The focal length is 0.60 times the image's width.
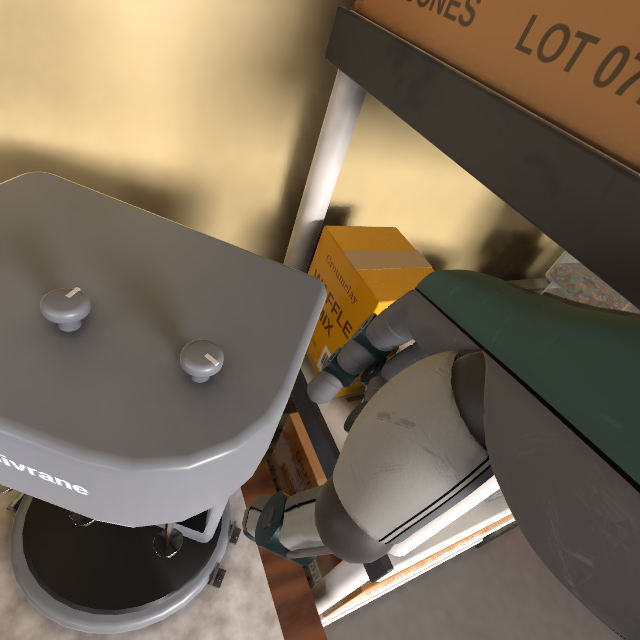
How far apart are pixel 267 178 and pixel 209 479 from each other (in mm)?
441

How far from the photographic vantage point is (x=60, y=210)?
33.0 centimetres

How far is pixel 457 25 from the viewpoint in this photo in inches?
12.12

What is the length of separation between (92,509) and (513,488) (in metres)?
0.262

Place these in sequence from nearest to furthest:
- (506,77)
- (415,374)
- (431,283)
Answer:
(415,374), (431,283), (506,77)

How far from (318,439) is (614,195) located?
0.450 metres

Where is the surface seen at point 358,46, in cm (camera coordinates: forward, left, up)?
(39.5, -3.9, 27.6)

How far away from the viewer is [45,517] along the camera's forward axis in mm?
539

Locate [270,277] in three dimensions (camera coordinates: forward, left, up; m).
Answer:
(0.349, 0.044, 0.038)

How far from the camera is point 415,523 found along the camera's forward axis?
88 mm

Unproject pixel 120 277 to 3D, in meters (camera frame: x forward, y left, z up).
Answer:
(0.296, 0.151, 0.032)

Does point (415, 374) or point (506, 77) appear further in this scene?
point (506, 77)

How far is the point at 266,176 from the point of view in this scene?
21.98 inches

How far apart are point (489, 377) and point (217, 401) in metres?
0.200

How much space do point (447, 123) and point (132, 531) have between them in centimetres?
63.7

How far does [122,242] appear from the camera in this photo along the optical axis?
325 mm

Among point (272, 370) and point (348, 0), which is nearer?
point (272, 370)

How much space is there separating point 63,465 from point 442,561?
1.466 m

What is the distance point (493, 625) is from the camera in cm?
132.4

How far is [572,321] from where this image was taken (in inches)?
2.74

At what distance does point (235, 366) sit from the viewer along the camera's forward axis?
26.9 cm

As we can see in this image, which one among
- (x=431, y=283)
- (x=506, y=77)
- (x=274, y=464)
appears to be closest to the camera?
(x=431, y=283)

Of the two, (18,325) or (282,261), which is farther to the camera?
(282,261)
